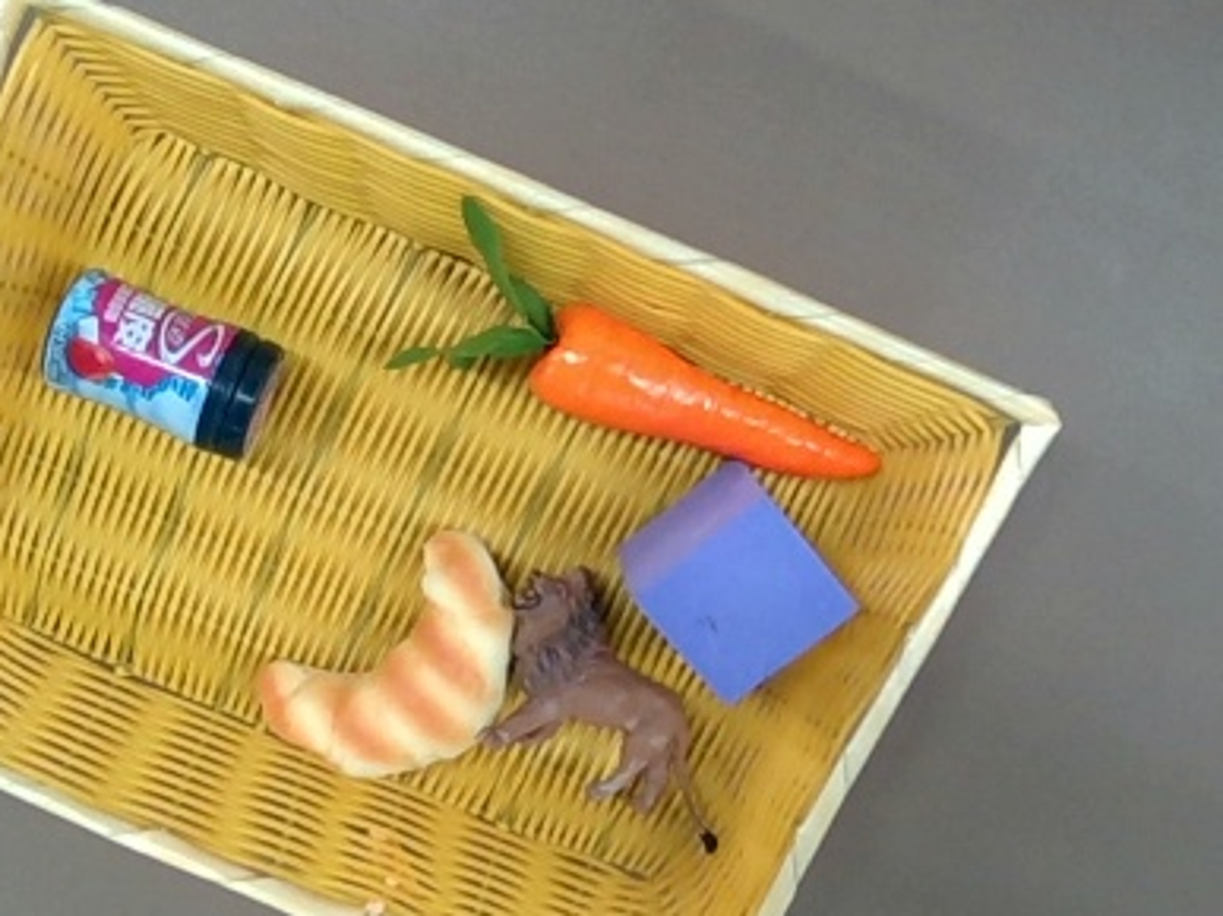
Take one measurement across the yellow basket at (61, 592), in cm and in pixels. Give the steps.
Physical span: about 28.9 cm
Opposite edges: (242, 893), (537, 188)
Span in the image = sqrt((537 - 242)^2 + (893 - 188)^2) = 764 px
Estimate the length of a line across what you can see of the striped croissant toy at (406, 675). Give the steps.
Physical span: about 10.2 cm
Opposite edges: (311, 750), (506, 599)
Span in the image = sqrt((506 - 311)^2 + (750 - 599)^2) = 247 px
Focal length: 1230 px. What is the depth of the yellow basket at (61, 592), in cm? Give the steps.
Distance = focal length * physical span / span in the image = 1230 * 28.9 / 764 = 46.5 cm
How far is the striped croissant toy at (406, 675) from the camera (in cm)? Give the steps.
Distance = focal length * physical span / span in the image = 1230 * 10.2 / 247 = 50.8 cm
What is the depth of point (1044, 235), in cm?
47.2
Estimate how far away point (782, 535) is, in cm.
44.0
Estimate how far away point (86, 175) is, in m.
0.46
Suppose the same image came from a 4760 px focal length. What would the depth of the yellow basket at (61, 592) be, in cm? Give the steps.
Distance = focal length * physical span / span in the image = 4760 * 28.9 / 764 = 180.1 cm
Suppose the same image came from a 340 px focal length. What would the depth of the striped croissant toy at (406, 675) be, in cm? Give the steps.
Distance = focal length * physical span / span in the image = 340 * 10.2 / 247 = 14.0 cm
